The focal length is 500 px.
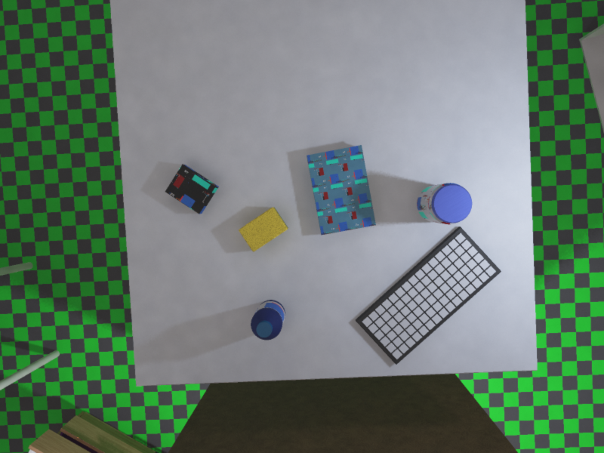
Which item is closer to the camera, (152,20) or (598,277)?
(152,20)

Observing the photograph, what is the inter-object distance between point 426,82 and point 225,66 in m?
0.43

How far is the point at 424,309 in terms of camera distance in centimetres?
105.8

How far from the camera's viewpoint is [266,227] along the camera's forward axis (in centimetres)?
104.3

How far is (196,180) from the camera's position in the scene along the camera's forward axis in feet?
3.45

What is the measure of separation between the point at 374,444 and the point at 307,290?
0.53 meters

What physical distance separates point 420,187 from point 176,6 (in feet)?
2.15

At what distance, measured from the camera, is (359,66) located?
1057 mm

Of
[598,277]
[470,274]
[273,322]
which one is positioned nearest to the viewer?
[273,322]

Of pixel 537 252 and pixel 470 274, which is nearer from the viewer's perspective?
pixel 470 274

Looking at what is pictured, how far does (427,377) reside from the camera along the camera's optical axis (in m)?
1.79

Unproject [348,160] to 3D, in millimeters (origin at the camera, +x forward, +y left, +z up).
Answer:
(1038, -97, 138)

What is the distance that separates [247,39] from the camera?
3.487 ft

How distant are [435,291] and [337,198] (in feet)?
0.95

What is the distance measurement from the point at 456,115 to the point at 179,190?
2.005ft

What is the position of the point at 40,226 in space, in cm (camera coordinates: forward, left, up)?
(202.5, 107.0, -0.2)

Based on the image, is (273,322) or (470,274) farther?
(470,274)

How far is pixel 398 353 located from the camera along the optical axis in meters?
1.06

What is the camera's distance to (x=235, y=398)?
168.8cm

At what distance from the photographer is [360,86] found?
1.06m

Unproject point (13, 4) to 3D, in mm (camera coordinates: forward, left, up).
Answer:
(1988, 1157, 893)

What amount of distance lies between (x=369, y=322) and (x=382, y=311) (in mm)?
36

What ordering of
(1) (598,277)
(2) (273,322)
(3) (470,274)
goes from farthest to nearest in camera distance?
1. (1) (598,277)
2. (3) (470,274)
3. (2) (273,322)
